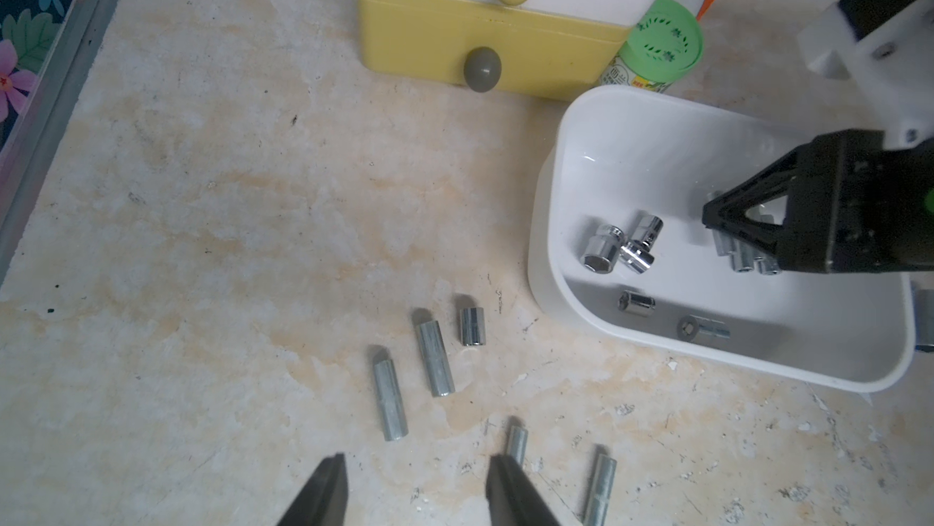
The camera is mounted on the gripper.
Q: Which direction, left or right, would a camera pan that heads away from the green-lidded jar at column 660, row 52?
A: left
Q: Where would you grab the green-lidded jar, its right or left side, to pull it in toward the middle of the image?
A: left
